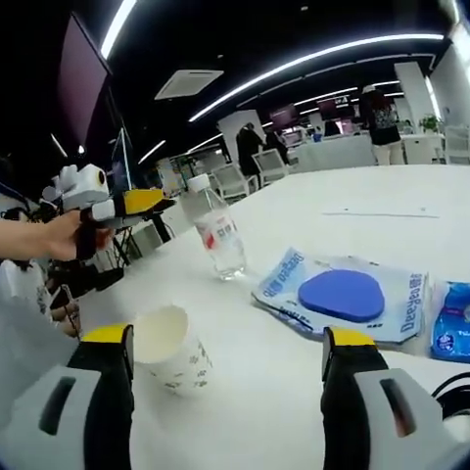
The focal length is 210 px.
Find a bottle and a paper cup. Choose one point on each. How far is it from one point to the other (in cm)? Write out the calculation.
Bottle: pixel (207, 210), depth ≈ 30.2 cm
Paper cup: pixel (171, 332), depth ≈ 17.6 cm
Difference in the image plane ≈ 13.3 cm
Depth difference = 30.2 - 17.6 = 12.6 cm
Straight-line distance = √(difference in the image plane² + depth difference²) = √(13.3² + 12.6²) = 18.3 cm
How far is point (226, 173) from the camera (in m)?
3.147
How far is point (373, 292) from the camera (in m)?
0.183
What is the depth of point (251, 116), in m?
4.949
